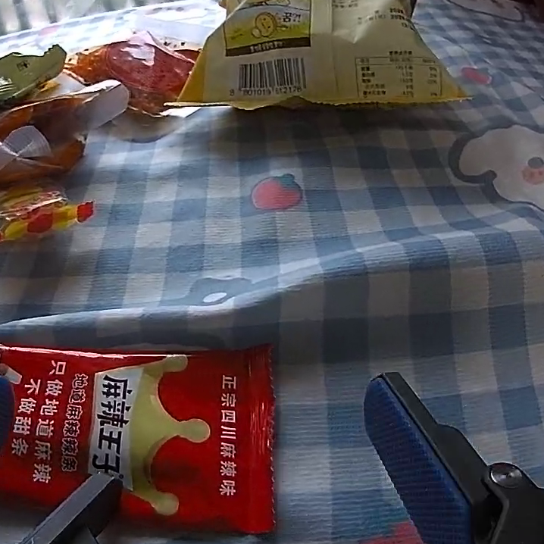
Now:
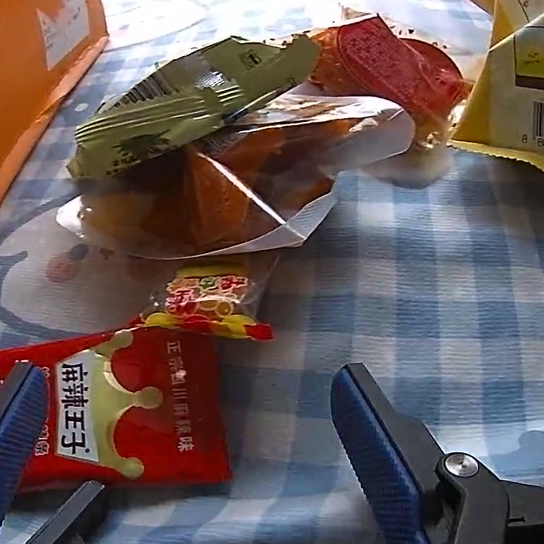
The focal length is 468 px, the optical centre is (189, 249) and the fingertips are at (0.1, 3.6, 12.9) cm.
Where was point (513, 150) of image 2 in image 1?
[222, 101]
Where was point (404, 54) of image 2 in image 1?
[157, 56]
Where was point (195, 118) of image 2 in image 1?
out of view
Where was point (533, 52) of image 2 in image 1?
[236, 29]
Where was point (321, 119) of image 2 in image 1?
[56, 97]
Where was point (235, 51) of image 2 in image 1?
[14, 62]
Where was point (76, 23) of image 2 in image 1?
out of view
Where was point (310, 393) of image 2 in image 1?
[40, 264]
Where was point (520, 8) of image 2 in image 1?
[237, 1]
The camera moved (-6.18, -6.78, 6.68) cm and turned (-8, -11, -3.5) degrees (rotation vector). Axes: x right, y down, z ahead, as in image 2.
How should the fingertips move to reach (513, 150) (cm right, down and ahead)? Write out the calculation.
In image 1: (222, 101)
Lens distortion: too large to triangulate
Estimated depth ≈ 15.0 cm
Right of the camera ≈ 12.9 cm
Down from the camera ≈ -4.0 cm
From the fingertips = (right, down, depth) - fingertips = (12.9, -4.0, 15.0) - (0.1, 3.6, 12.9) = (12.8, -7.6, 2.1) cm
Would closing now pinch that exact spot? no
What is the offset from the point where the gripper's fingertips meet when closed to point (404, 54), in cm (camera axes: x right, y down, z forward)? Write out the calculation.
In image 1: (157, 56)
Lens distortion: too large to triangulate
Estimated depth ≈ 19.4 cm
Right of the camera ≈ 10.4 cm
Down from the camera ≈ -9.4 cm
From the fingertips = (right, down, depth) - fingertips = (10.4, -9.4, 19.4) - (0.1, 3.6, 12.9) = (10.3, -13.0, 6.5) cm
Would closing now pinch that exact spot? no
